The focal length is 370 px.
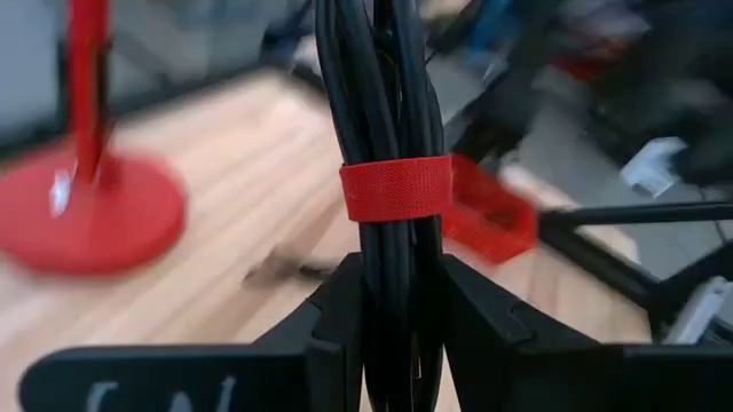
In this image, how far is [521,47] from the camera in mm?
484

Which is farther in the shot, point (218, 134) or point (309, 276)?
point (218, 134)

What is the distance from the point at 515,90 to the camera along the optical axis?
501 millimetres

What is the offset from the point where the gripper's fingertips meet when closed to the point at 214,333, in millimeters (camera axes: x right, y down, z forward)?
(-142, 87, 206)

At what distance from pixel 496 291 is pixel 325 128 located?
533 millimetres

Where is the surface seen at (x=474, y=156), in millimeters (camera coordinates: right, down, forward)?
(162, -82, 571)

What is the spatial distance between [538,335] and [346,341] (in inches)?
1.26

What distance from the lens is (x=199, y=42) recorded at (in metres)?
2.31

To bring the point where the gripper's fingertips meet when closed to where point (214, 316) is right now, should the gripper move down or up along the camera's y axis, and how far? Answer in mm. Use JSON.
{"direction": "down", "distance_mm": 75}

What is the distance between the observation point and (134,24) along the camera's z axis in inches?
85.73

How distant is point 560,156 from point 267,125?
3029 millimetres

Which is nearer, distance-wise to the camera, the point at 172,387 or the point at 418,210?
the point at 172,387

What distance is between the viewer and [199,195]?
409 millimetres

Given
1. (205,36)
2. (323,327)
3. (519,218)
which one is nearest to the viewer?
(323,327)

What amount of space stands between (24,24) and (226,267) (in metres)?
2.37

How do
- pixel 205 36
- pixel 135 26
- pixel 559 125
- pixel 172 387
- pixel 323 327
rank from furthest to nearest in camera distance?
pixel 559 125 → pixel 205 36 → pixel 135 26 → pixel 323 327 → pixel 172 387

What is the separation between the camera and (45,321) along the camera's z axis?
0.28 m

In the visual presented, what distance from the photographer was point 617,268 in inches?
23.10

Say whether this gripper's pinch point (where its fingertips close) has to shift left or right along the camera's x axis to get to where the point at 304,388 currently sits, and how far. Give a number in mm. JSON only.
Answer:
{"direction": "left", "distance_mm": 17}

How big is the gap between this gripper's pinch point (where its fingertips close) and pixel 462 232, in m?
0.40

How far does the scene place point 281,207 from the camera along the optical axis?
1.442ft

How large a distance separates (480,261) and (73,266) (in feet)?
1.45

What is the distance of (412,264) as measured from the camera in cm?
8.8

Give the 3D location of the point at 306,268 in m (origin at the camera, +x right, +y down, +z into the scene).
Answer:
(-0.066, 0.061, 0.388)

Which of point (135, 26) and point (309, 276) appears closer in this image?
point (309, 276)

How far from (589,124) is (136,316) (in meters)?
4.32

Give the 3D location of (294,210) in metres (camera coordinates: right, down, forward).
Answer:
(-0.089, 0.000, 0.445)
